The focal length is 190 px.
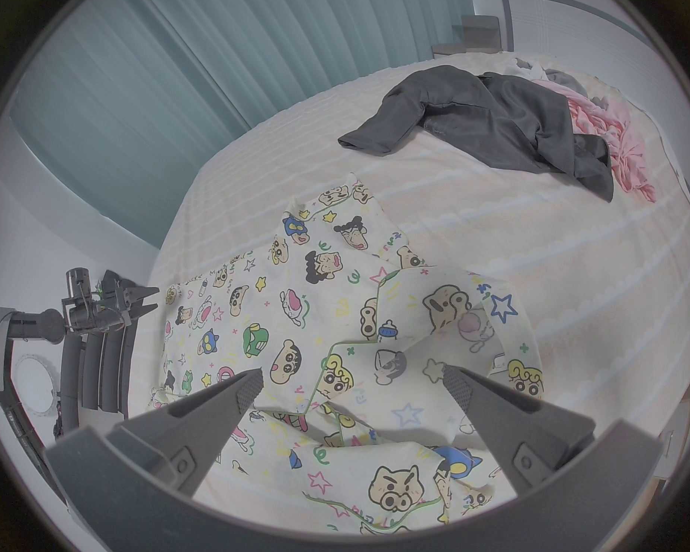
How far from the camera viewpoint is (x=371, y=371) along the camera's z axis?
0.175 m

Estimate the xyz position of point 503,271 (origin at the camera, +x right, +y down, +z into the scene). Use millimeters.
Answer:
(168, -4, 168)

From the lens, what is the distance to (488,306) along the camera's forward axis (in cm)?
14.9

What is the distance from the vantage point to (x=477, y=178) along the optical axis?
0.223 metres

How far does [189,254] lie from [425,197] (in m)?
0.575

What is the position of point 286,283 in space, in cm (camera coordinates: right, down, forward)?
(-8.1, 1.1, 25.9)

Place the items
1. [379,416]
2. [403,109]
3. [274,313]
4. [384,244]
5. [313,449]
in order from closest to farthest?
[313,449]
[379,416]
[384,244]
[274,313]
[403,109]

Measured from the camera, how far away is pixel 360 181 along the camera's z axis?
28.9 centimetres

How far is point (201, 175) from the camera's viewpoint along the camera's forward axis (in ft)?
2.682

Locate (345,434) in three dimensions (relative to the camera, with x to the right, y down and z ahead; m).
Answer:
(0.000, 0.146, 0.147)

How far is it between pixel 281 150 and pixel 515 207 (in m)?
0.590

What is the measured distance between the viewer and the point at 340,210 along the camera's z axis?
0.283 m

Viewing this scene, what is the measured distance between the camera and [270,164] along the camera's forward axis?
0.474 metres

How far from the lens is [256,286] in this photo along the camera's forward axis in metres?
0.281

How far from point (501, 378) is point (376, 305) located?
5.61 inches

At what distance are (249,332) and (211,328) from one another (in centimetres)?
10.2

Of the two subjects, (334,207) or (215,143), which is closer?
(334,207)

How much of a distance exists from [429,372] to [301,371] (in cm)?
13.5

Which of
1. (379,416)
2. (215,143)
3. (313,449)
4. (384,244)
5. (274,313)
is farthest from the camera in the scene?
(215,143)

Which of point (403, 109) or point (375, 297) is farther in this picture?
point (403, 109)

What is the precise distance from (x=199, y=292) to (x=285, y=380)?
290mm

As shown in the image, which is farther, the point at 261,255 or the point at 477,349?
the point at 261,255

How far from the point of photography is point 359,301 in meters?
0.212
